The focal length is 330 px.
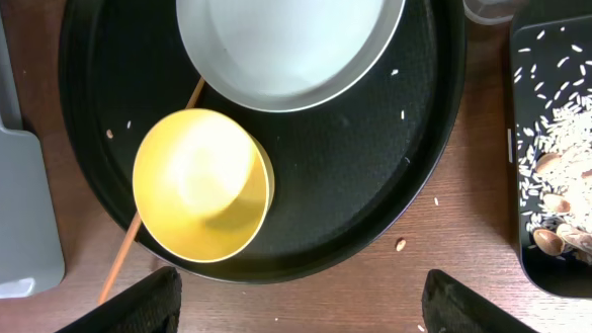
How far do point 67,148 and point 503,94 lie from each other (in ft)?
1.376

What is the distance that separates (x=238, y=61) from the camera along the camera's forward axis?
286 millimetres

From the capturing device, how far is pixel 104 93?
1.096ft

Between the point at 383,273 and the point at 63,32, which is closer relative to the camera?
the point at 383,273

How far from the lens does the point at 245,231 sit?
0.879 feet

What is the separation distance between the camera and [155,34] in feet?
1.023

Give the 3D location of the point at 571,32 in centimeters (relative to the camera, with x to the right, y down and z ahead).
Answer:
(18.8, -9.1, 21.9)

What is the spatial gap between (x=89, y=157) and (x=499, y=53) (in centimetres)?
38.0

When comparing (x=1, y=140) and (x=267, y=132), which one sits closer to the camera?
(x=267, y=132)

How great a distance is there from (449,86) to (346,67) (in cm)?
7.8

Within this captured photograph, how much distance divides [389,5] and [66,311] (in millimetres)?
458

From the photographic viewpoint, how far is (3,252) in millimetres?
319

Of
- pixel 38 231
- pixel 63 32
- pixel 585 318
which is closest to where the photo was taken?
pixel 585 318

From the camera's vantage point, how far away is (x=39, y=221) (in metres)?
0.352

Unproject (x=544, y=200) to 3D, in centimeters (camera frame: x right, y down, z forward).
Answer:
(17.8, 2.5, 23.0)

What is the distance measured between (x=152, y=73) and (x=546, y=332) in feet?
1.298

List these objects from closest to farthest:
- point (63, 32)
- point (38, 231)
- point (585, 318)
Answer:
1. point (585, 318)
2. point (63, 32)
3. point (38, 231)

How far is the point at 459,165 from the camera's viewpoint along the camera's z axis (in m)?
0.248

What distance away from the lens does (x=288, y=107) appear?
272 millimetres

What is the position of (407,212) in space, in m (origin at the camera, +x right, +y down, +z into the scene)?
(0.089, 0.036, 0.261)

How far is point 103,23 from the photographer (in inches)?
12.90

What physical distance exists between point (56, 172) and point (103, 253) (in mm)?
106

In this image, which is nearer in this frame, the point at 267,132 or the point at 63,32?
the point at 267,132
